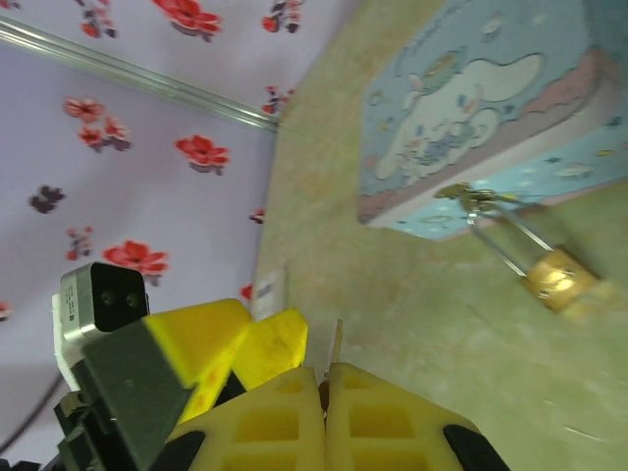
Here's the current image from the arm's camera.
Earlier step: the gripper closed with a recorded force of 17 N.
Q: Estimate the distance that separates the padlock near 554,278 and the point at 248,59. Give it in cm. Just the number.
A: 71.1
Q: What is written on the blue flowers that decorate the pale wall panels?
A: The large flowers on the pale panels are red, not blue, and no writing is visible on them.
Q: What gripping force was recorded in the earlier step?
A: 17 N
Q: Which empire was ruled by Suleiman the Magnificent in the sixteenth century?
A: Suleiman the Magnificent ruled the Ottoman Empire.
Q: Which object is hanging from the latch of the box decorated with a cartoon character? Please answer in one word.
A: Padlock
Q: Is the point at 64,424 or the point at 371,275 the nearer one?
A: point at 64,424
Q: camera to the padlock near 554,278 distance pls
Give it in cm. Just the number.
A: 20.0
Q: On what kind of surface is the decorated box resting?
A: A greenish, mottled flat surface
